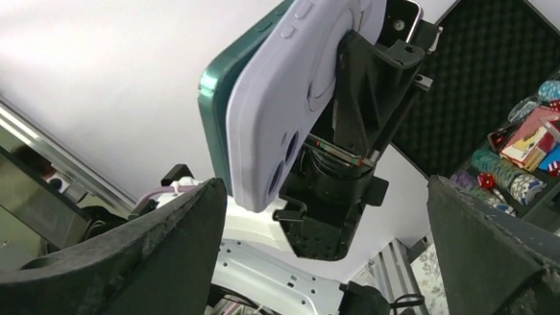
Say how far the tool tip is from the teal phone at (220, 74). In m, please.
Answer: 0.053 metres
